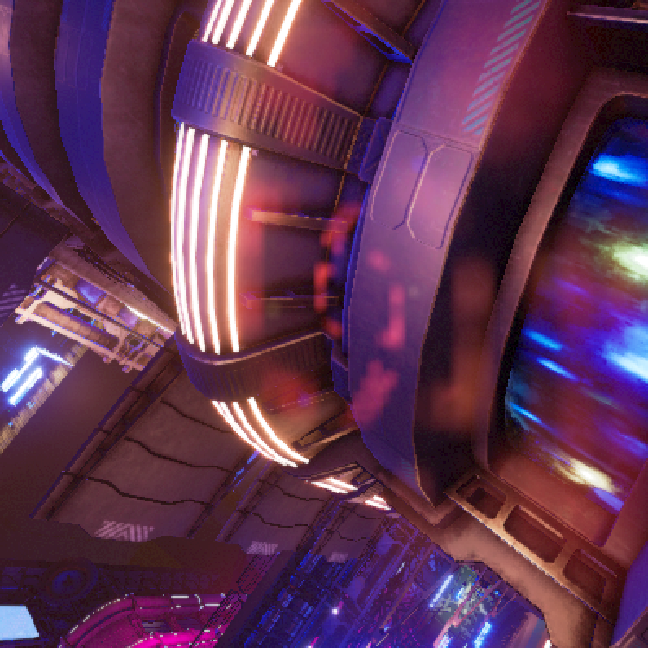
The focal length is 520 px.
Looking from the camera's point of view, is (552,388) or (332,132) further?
(332,132)

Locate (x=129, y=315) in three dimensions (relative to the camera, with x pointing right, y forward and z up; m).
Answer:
(-5.54, 15.33, 0.30)

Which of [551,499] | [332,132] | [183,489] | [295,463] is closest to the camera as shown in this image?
[332,132]

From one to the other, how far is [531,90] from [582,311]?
1386 millimetres

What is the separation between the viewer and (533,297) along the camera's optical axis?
343 centimetres

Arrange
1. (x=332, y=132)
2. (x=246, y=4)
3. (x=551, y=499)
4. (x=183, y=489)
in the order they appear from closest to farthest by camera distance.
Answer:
(x=246, y=4) < (x=332, y=132) < (x=551, y=499) < (x=183, y=489)

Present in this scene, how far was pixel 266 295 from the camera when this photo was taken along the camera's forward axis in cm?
440

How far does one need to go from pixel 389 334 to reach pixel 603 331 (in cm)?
134

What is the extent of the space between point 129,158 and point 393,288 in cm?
433

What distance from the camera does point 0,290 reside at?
32.3 ft

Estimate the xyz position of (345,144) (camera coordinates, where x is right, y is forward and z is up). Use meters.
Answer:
(0.18, 3.95, 1.39)

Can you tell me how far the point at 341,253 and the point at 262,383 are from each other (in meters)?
1.44

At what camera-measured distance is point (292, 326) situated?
4.73 metres

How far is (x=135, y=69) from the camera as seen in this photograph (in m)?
5.79

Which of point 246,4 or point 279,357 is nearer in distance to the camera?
point 246,4

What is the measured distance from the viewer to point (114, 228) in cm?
715

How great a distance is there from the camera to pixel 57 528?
82.7 meters

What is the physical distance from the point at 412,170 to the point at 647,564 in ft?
9.26

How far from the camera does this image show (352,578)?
29806 mm

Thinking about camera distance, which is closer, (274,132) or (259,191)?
(274,132)

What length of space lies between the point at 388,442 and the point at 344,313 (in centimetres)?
112

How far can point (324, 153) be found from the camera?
391 centimetres

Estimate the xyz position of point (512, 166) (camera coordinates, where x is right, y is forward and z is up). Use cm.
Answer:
(110, 292, 92)
